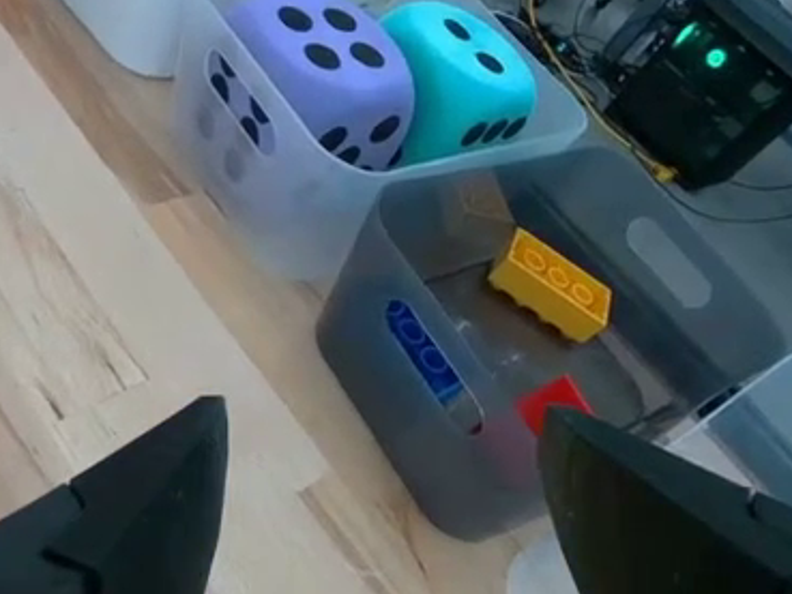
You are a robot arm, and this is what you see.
If a crop box centered on the purple die at column 327, row 52 were slid until it was centered on the yellow brick at column 537, row 275, would it slide left or right?
Right.
To reach the yellow brick at column 537, row 275 from the image centre, should the gripper move towards or away from the image's left edge?
Away from.
